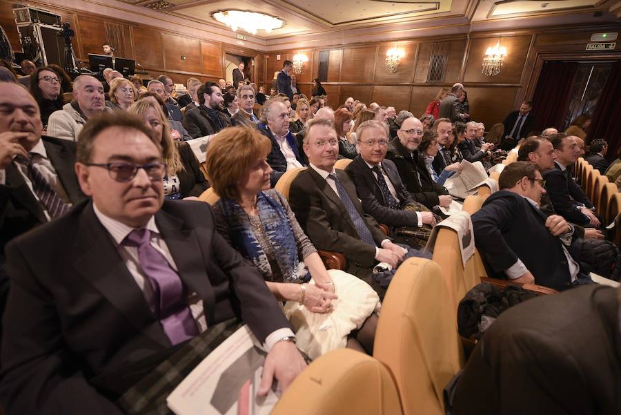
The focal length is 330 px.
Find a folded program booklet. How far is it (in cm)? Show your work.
Location: (225, 381)
Opposite edges: (173, 411), (265, 355)
Size in pixels = √((265 - 173)² + (411 - 355)²) = 108 px
Actual size ≈ 23.9 cm
Depth = focal length × actual size / size in pixels = 330 × 23.9 / 108 = 73.0 cm
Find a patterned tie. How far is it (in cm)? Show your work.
Location: (164, 288)
Opposite edges: (136, 230), (186, 339)
Size in pixels = √((186 - 136)² + (339 - 230)²) = 120 px
Actual size ≈ 30.4 cm
Depth = focal length × actual size / size in pixels = 330 × 30.4 / 120 = 83.6 cm
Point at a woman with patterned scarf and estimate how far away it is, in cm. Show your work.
Location: (286, 249)
Opposite edges: (212, 139), (369, 353)
Size in pixels = √((369 - 212)² + (353 - 139)²) = 265 px
Actual size ≈ 98.0 cm
Depth = focal length × actual size / size in pixels = 330 × 98.0 / 265 = 122.0 cm
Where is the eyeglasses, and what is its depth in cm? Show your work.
Location: (133, 170)
Opposite edges: (86, 164), (167, 172)
Size in pixels = √((167 - 86)² + (172 - 164)²) = 81 px
Actual size ≈ 19.3 cm
Depth = focal length × actual size / size in pixels = 330 × 19.3 / 81 = 78.6 cm
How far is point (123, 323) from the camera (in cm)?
76.3
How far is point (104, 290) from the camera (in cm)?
75.0
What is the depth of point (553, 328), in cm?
55.2
